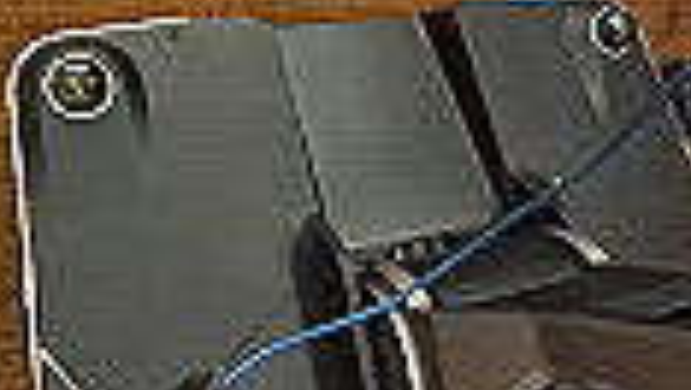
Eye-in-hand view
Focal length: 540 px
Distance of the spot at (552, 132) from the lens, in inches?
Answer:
22.1 inches.
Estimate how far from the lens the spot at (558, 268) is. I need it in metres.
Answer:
0.397 metres.
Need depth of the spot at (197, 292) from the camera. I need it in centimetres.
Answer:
40.5 centimetres.
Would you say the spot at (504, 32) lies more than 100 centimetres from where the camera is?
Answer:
Nope.
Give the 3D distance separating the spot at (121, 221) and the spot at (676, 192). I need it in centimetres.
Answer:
55.9 centimetres.
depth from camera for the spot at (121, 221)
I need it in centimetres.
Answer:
40.0 centimetres.
